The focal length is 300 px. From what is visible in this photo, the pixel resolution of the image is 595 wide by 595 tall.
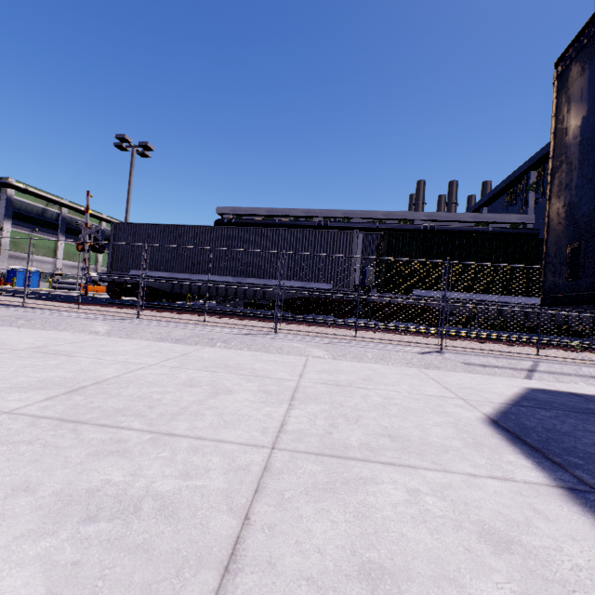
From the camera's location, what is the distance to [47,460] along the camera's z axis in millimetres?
1118

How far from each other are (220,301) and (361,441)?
32.1 m

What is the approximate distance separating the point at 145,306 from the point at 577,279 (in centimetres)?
1053

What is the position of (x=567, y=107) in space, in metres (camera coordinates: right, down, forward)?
(2.92, -2.06, 3.22)

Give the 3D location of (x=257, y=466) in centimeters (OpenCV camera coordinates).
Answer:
(-16, 68, 120)

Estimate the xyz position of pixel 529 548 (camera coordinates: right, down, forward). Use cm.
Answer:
(69, 74, 88)

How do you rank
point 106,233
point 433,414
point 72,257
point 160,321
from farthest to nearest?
point 106,233, point 72,257, point 160,321, point 433,414

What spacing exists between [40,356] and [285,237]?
1149cm

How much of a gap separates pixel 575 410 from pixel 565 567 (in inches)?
86.3

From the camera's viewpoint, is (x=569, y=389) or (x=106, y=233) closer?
(x=569, y=389)

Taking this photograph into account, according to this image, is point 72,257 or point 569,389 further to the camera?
point 72,257

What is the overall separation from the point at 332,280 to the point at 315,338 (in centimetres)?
597

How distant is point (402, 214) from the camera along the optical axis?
29.1 meters

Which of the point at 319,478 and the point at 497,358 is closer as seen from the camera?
the point at 319,478

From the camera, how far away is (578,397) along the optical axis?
113 inches

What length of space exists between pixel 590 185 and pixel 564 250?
634 mm

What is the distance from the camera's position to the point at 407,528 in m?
0.92

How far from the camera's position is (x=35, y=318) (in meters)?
6.88

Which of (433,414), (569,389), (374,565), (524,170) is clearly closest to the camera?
(374,565)

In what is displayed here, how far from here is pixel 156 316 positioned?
8523 mm

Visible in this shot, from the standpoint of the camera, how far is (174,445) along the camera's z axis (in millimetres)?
1307

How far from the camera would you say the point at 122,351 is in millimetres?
3207

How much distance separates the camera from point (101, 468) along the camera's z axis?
110cm
